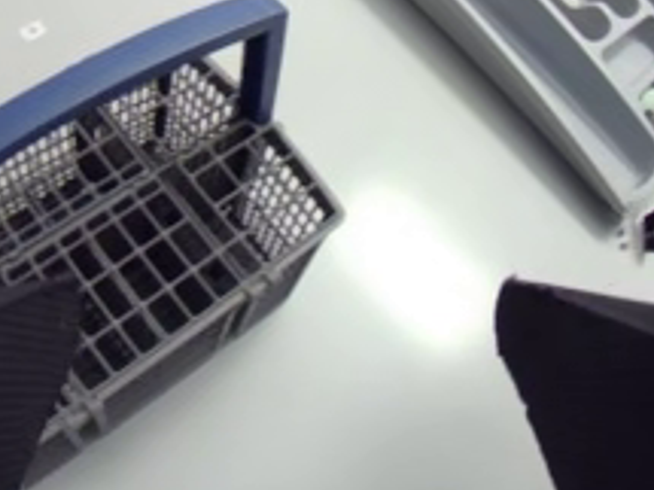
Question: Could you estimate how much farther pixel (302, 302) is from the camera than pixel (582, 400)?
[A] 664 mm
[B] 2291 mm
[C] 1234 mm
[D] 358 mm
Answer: [D]

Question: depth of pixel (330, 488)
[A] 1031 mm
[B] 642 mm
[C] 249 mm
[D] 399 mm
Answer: [D]

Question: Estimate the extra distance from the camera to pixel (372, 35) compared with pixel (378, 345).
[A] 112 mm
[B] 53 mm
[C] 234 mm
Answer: [A]

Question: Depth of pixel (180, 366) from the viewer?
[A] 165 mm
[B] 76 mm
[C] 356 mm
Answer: [C]

